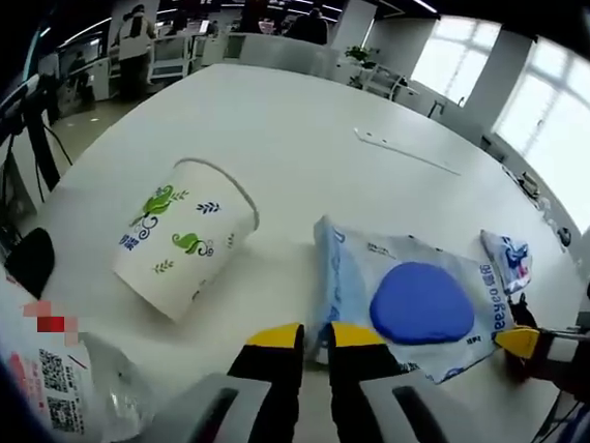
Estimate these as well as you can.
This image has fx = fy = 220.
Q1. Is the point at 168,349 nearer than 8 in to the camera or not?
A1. Yes.

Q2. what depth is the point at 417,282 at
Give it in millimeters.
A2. 149 mm.

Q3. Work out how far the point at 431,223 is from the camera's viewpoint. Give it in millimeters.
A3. 240 mm.

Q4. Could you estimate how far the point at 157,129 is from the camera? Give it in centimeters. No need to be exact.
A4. 26 cm.

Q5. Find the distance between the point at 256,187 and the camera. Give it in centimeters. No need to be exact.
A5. 21 cm.

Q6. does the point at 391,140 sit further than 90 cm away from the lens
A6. No.

